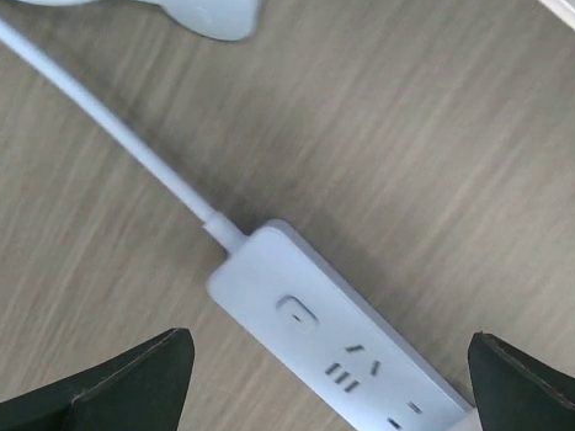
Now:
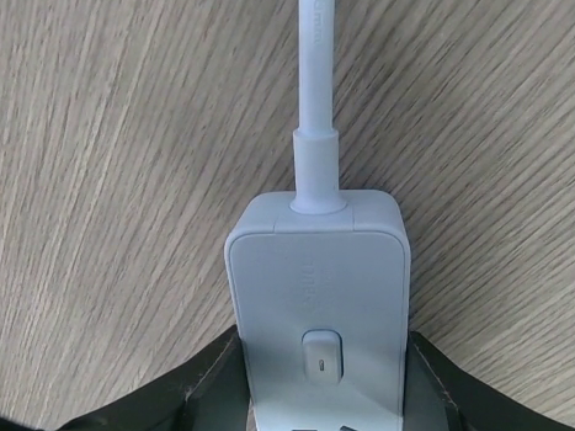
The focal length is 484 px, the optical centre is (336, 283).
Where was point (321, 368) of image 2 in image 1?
moved
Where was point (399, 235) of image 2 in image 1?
moved
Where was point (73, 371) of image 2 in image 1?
out of view
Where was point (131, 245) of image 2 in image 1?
out of view
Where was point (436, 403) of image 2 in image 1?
on the gripper
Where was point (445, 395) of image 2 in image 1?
on the gripper
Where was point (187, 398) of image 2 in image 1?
on the gripper
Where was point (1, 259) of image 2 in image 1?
out of view
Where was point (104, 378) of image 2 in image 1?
out of view
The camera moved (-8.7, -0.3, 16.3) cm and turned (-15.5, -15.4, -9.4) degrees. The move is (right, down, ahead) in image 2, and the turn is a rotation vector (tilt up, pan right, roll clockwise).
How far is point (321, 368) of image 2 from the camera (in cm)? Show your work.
Same point in image 1: it moved, so can't triangulate
Depth ≈ 12.8 cm
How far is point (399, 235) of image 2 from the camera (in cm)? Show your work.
Same point in image 1: it moved, so can't triangulate
Depth ≈ 10.8 cm
